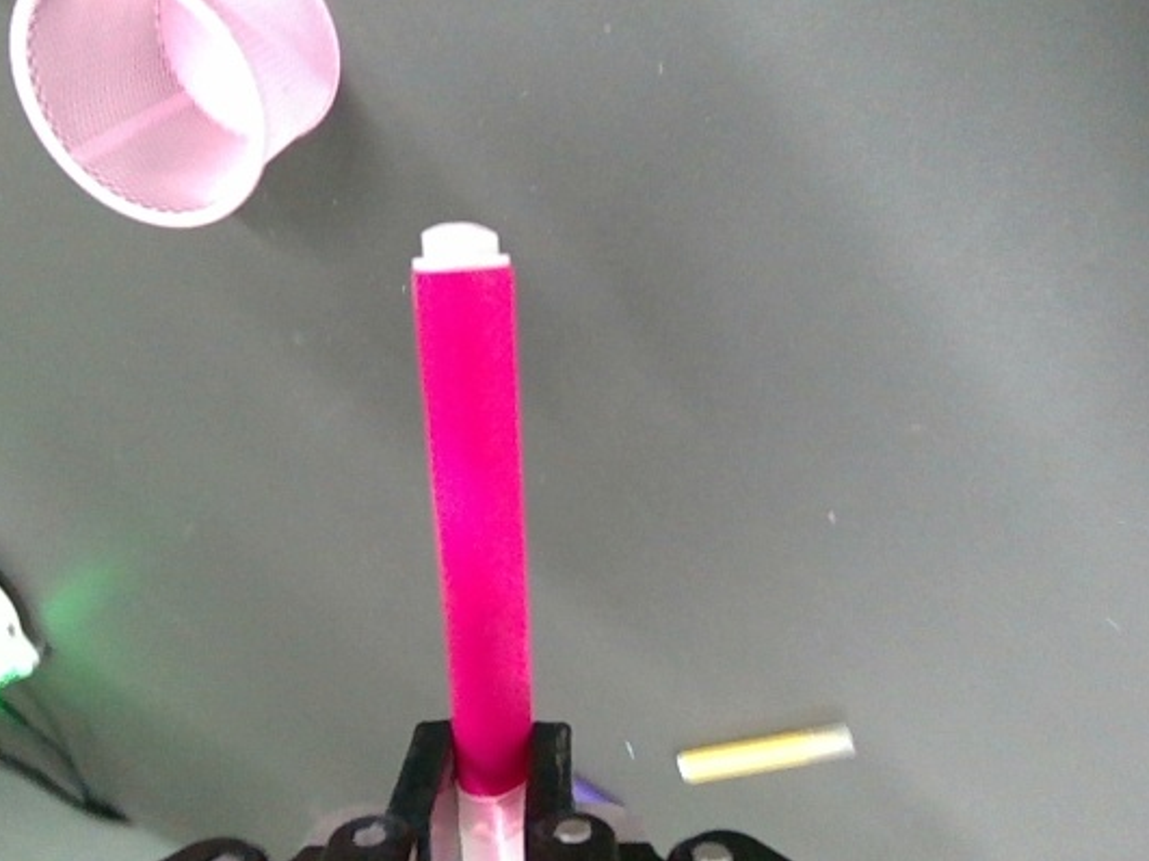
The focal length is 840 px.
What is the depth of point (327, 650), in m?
0.63
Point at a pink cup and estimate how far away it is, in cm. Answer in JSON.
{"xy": [174, 83], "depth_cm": 37.1}
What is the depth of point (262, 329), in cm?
45.7
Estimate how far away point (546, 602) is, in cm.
56.1
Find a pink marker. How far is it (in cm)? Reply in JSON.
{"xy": [472, 526], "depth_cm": 12.9}
